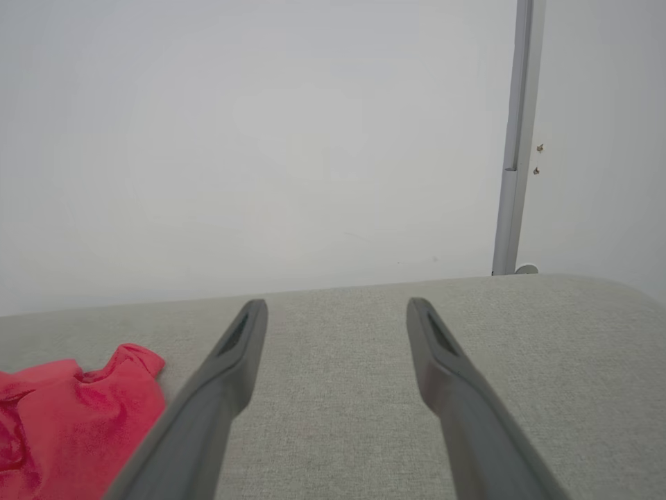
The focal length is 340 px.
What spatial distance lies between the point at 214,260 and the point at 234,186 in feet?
0.47

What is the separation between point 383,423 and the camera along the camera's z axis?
0.26 meters

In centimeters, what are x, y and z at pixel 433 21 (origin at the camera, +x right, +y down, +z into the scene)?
(14.3, -32.2, 48.1)

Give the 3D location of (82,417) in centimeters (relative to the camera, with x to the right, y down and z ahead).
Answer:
(-17.6, 11.8, 23.7)

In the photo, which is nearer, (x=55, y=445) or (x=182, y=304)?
(x=55, y=445)

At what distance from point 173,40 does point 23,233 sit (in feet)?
1.44

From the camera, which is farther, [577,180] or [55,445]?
[577,180]

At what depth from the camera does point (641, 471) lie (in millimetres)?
211

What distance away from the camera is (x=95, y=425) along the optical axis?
0.24 meters

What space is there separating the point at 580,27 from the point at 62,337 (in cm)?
86.1

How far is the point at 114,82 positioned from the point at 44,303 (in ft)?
1.49

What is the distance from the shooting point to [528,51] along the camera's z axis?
0.52 m

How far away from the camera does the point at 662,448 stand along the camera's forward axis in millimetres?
221

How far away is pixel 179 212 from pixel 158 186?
5.3cm

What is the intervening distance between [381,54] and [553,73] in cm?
28.8

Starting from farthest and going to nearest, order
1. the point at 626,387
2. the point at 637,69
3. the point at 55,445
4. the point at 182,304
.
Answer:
the point at 637,69
the point at 182,304
the point at 626,387
the point at 55,445

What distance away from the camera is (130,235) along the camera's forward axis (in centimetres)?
60.3

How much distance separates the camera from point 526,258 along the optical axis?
2.244 ft

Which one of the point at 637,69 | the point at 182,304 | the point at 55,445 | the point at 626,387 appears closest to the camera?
the point at 55,445

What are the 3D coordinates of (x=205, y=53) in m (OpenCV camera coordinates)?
(-0.184, -0.285, 0.493)

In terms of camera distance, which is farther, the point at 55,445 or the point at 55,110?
the point at 55,110

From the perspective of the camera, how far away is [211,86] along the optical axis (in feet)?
1.67

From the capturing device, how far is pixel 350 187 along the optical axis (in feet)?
1.88
